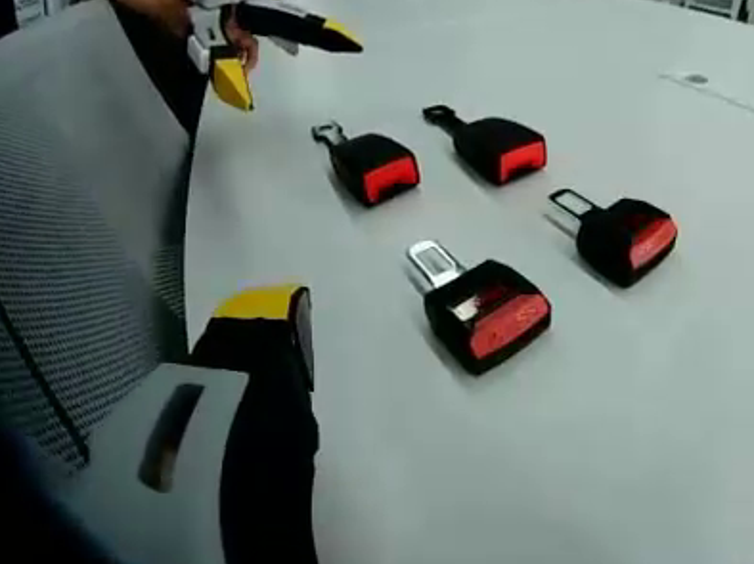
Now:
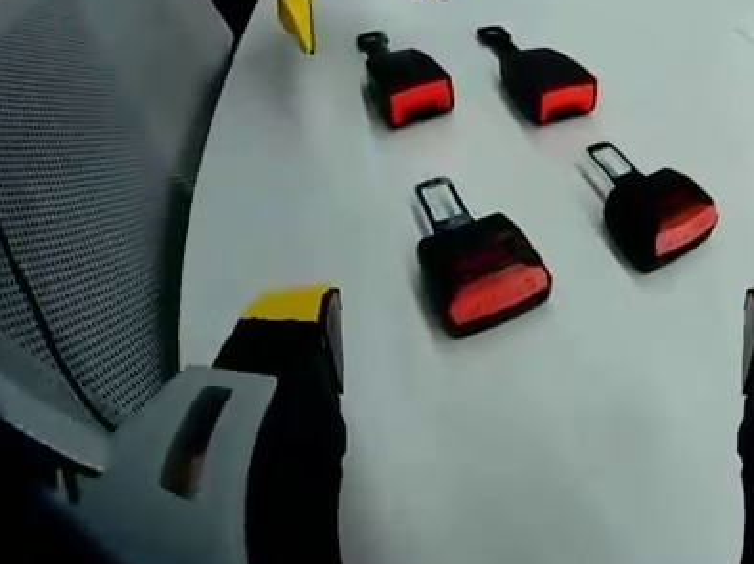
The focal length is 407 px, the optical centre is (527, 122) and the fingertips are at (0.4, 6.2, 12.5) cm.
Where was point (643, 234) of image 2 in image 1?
[618, 255]
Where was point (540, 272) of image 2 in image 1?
[540, 300]
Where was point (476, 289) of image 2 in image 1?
[488, 326]
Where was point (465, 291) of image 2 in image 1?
[479, 329]
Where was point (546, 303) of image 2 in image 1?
[549, 328]
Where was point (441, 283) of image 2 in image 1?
[453, 328]
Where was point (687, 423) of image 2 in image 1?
[693, 423]
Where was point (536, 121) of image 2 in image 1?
[496, 182]
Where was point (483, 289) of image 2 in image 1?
[494, 325]
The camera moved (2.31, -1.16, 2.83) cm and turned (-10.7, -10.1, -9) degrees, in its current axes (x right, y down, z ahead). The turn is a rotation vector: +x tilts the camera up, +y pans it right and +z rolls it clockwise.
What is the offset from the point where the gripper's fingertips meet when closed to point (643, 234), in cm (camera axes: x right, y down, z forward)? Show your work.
Match in image 1: (618, 255)
Lens distortion: small
Without the rotation = (618, 255) rotated by (10.7, 10.1, 9) degrees = (674, 198)
Parallax in y = 198 − 234 = -36 px
Pixels from centre = 198 − 122 = 76 px
Depth = (focal length × move down − pixels from centre × move ahead) / parallax = (407 × (-1.16) − 76 × 2.83) / (-36) = (-472.12 − 215.08) / (-36) = -687.2 / (-36) = 19.1 cm
Right of the camera ≈ 5.8 cm
Down from the camera ≈ 5.6 cm
From the fingertips = (right, down, depth) − fingertips = (5.8, 5.6, 19.1) − (0.4, 6.2, 12.5) = (5.4, -0.6, 6.6) cm
Between the fingers? no
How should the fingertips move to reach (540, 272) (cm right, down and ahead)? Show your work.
Match in image 1: (540, 300)
Lens distortion: too large to triangulate
Depth by eye ≈ 16.8 cm
Right of the camera ≈ 0.6 cm
Down from the camera ≈ 6.5 cm
From the fingertips = (right, down, depth) − fingertips = (0.6, 6.5, 16.8) − (0.4, 6.2, 12.5) = (0.2, 0.3, 4.3) cm
Between the fingers? no
